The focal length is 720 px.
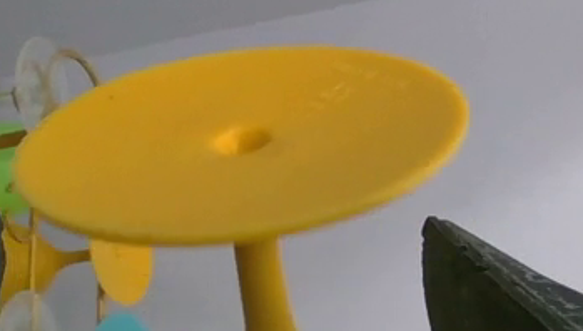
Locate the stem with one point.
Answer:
(266,305)

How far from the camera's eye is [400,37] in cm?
86.5

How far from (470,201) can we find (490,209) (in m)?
0.023

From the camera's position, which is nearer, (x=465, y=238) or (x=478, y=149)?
(x=465, y=238)

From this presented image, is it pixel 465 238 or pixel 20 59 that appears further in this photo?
pixel 20 59

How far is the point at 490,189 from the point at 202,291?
34.2cm

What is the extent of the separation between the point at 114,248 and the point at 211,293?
0.362m

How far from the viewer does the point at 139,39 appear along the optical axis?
36.23 inches

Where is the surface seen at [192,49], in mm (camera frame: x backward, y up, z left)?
(-924, 151, 128)

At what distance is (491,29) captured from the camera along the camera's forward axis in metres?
0.847

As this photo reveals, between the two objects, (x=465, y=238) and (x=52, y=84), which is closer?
(x=465, y=238)

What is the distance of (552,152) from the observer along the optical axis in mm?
807

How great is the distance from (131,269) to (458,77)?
1.615ft

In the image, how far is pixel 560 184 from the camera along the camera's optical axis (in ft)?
2.622

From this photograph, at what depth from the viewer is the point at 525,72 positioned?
0.830 metres

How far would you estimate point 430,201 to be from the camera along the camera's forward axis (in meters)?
0.818

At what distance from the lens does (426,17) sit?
34.05 inches

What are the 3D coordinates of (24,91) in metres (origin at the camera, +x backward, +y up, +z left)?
(-0.407, 0.043, 0.155)
